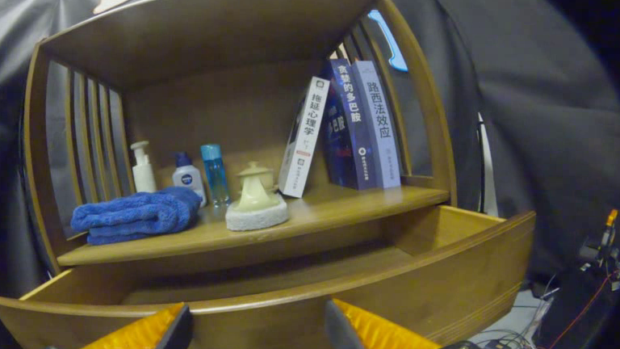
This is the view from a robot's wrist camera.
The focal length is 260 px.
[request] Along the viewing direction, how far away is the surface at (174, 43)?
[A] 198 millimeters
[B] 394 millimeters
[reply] [B] 394 millimeters
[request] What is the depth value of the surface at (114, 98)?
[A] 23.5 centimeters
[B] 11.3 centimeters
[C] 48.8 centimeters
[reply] [C] 48.8 centimeters
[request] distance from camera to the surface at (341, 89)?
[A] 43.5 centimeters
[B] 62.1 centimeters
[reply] [A] 43.5 centimeters
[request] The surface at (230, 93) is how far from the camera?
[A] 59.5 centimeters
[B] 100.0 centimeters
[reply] [A] 59.5 centimeters
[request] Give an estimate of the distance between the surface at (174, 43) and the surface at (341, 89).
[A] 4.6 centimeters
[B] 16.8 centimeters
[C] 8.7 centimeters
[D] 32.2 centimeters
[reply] [D] 32.2 centimeters
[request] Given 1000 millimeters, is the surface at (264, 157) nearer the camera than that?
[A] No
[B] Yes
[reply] [B] Yes
